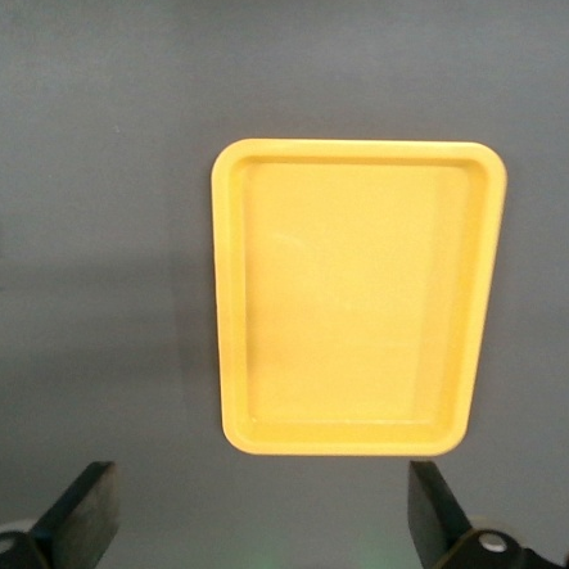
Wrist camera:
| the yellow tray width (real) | 269 mm |
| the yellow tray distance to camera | 515 mm |
